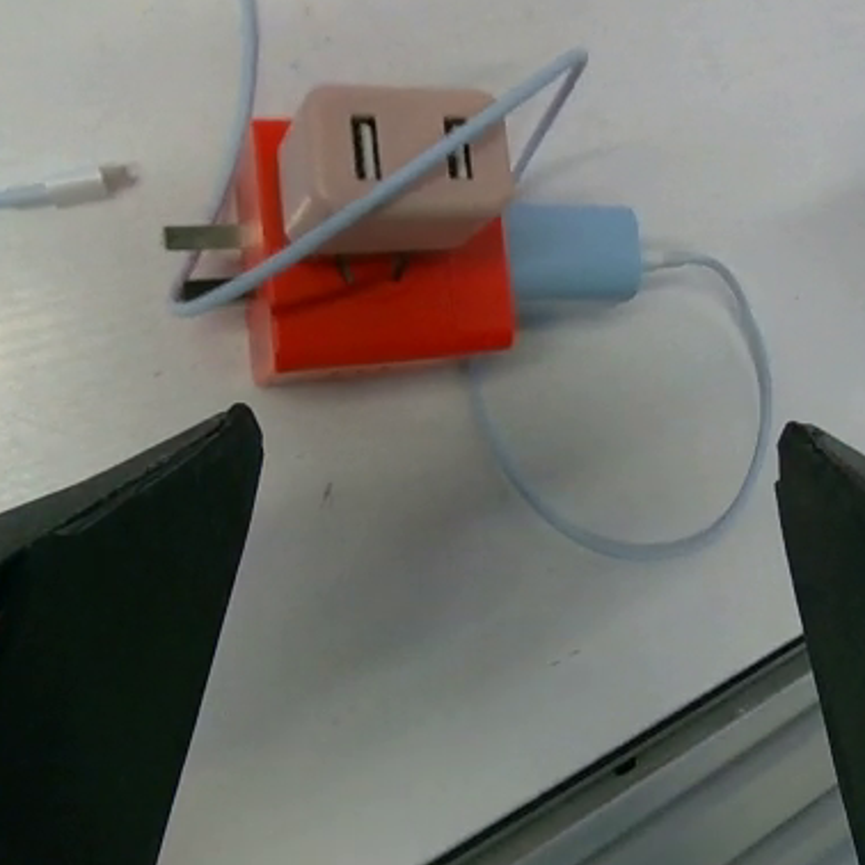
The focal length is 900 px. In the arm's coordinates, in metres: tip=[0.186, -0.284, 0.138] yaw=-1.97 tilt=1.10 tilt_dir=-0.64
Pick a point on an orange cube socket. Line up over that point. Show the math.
Orange cube socket: pixel (369, 314)
Spot straight below the gripper: (351, 456)
Error right in the image: about -0.010 m (measured in the arm's xy plane; from this camera angle, the point appears right of the landing spot)
Error up in the image: about 0.032 m
Image right, in the arm's axes = (cos(yaw), sin(yaw)) = (cos(-1.97), sin(-1.97)) = (-0.389, -0.921)
Image up, in the arm's axes = (-sin(yaw), cos(yaw)) = (0.921, -0.389)
Move = error right * image right + error up * image up = -0.010 * (-0.389, -0.921) + 0.032 * (0.921, -0.389) = (0.033, -0.003) m
New position = tip + move = (0.186, -0.284) + (0.033, -0.003) = (0.219, -0.287) m
Length of the move = sqrt(0.033^2 + (-0.003)^2) = 0.033 m
Already lined up (within 0.02 m)? 0.033 >= 0.02, so no
